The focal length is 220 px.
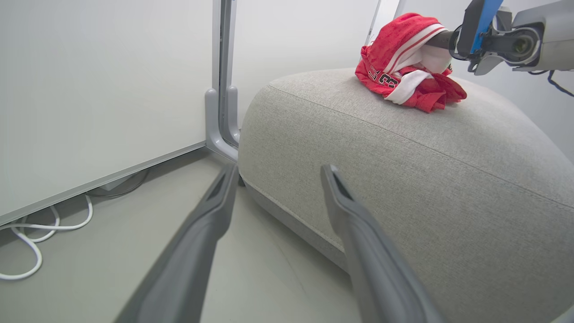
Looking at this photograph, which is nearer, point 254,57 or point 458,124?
point 458,124

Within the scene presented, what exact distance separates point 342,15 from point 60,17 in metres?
1.008

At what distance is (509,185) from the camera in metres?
0.232

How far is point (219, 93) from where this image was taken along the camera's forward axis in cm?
66.0

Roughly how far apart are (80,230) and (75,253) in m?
0.059

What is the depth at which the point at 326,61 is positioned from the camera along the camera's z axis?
42.53 inches

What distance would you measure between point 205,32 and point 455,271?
2.173 ft

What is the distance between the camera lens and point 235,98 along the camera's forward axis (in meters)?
0.701

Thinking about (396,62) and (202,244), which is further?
(396,62)

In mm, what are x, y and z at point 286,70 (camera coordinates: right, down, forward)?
(0, -335, 863)

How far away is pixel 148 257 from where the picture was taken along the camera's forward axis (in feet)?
1.411

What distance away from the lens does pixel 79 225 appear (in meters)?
0.450

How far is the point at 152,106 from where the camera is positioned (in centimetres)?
50.4

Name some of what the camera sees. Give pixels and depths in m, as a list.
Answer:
- clothing (394, 41): 0.320 m

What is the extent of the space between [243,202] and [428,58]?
0.511 m

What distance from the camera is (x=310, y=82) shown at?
0.405 m

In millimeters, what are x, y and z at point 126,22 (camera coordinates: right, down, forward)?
(-300, -248, 394)
